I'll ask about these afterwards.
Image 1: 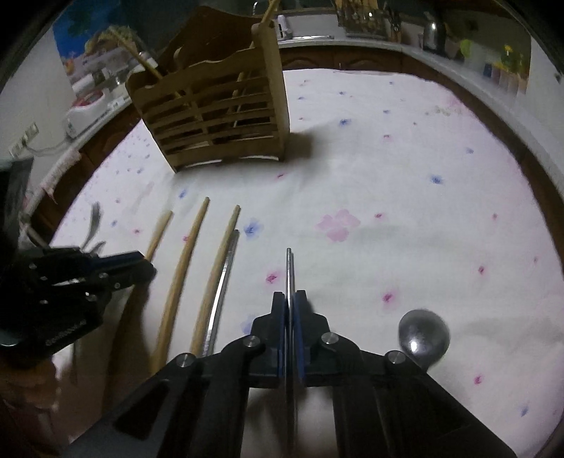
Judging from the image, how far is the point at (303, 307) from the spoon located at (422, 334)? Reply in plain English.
Roughly 7.6 cm in a straight line.
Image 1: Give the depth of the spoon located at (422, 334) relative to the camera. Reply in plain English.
Roughly 9.9 cm.
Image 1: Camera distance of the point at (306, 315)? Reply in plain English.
About 8.9 cm from the camera.
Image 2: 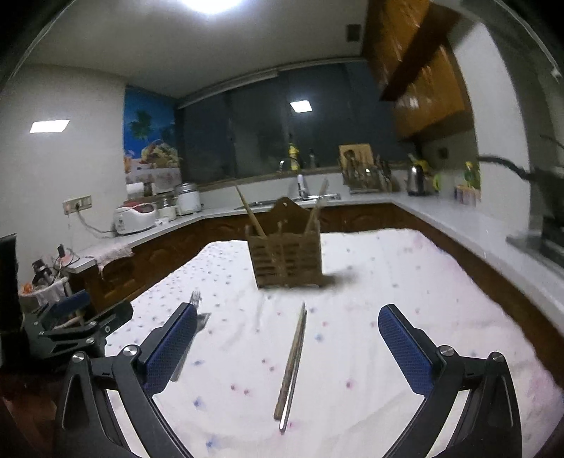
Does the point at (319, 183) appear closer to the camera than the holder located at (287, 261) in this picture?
No.
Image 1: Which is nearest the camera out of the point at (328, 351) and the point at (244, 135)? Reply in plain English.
the point at (328, 351)
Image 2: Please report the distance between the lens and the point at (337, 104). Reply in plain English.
Approximately 180.7 cm.
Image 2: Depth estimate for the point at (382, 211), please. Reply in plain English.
Approximately 135.5 cm.
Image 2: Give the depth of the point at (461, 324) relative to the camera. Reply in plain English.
23.1 cm from the camera.
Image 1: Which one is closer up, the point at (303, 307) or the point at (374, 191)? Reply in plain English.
The point at (303, 307) is the nearer one.
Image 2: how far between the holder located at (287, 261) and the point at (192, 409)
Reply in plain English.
About 32.7 cm, straight-line.
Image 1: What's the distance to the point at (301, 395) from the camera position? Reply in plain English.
The camera is 9.5 cm from the point at (301, 395).
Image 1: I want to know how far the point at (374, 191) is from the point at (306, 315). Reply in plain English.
My estimate is 12.3 cm.
